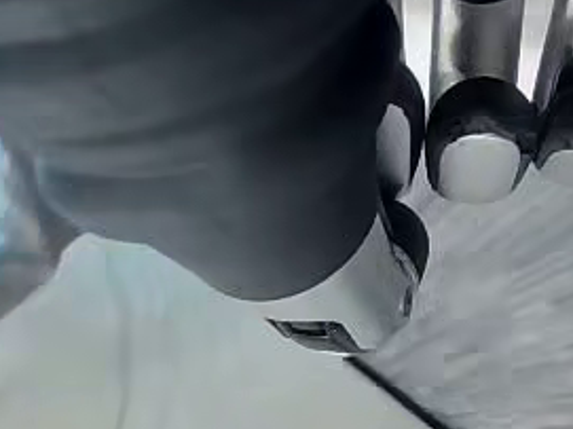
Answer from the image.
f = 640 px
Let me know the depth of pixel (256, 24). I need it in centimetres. 5.2 centimetres
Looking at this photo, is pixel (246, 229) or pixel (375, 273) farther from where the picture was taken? pixel (375, 273)
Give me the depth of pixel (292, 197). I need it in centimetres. 6.7 centimetres
